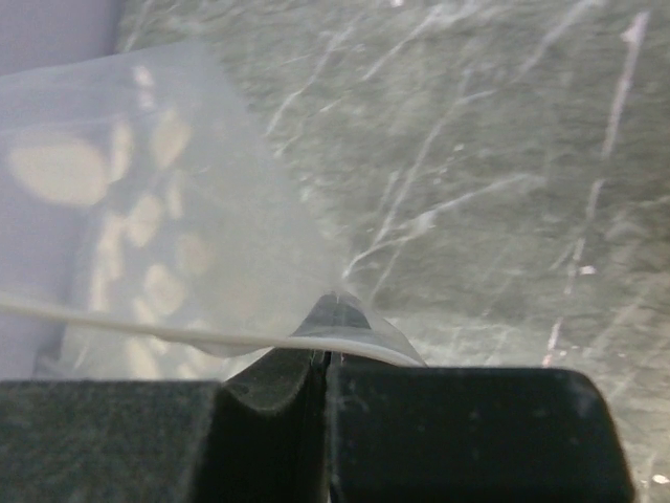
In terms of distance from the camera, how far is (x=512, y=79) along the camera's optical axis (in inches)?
12.87

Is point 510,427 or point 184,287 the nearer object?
point 510,427

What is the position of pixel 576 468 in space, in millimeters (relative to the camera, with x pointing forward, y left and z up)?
(29, -16, -14)

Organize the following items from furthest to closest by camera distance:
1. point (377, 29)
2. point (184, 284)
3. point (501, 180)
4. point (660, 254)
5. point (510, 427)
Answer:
1. point (184, 284)
2. point (377, 29)
3. point (501, 180)
4. point (660, 254)
5. point (510, 427)

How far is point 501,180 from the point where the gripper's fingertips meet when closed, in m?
0.23

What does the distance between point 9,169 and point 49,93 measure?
0.09 metres

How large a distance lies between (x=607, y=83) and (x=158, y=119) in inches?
15.94

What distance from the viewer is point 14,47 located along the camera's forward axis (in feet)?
1.49

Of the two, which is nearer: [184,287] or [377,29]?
[377,29]

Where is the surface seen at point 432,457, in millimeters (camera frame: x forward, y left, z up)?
(30, -7, -14)

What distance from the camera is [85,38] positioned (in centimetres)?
50.4

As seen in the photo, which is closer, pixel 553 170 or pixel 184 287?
pixel 553 170

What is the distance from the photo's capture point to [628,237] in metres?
0.29

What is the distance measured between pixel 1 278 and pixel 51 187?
0.11 m

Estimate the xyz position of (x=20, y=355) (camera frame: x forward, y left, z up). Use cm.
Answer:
(55.0, 37.0, -12.3)

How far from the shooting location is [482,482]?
0.03m

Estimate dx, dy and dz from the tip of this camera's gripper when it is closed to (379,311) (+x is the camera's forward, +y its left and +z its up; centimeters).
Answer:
(22.3, -3.5, -3.1)

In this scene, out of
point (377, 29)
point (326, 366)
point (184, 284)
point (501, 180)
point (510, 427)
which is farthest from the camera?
point (184, 284)

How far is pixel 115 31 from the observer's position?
0.52 m

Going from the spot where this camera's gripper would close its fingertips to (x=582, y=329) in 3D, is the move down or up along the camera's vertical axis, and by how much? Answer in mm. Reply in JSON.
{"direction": "down", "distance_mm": 36}

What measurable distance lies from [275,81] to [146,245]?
216mm

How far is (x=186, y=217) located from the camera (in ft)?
1.52

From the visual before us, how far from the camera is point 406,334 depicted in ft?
1.19

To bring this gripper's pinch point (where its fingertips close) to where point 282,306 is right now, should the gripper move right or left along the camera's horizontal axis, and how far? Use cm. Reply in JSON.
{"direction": "left", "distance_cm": 5.0}

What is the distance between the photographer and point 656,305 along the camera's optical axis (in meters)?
0.28

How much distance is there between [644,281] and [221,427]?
332 millimetres

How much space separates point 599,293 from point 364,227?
7.12 inches
